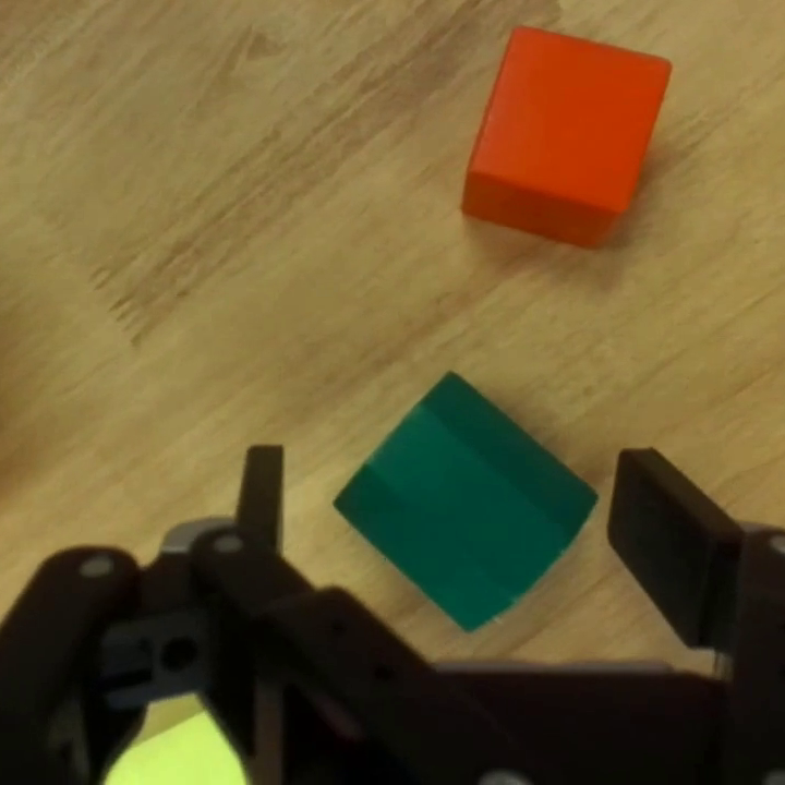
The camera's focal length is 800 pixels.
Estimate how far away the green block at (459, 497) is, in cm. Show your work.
Physical span ≈ 3.7 cm
Edges: (389, 436), (544, 572)
Span in pixels = sqrt((544 - 389)^2 + (572 - 436)^2) = 206 px
Depth = focal length * physical span / span in pixels = 800 * 3.7 / 206 = 14.4 cm
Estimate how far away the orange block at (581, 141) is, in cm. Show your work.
Physical span ≈ 3.2 cm
Edges: (485, 114), (643, 159)
Span in pixels = sqrt((643 - 485)^2 + (159 - 114)^2) = 164 px
Depth = focal length * physical span / span in pixels = 800 * 3.2 / 164 = 15.6 cm
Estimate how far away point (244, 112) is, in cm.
19.9
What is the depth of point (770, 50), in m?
0.182
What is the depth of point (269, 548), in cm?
12.2
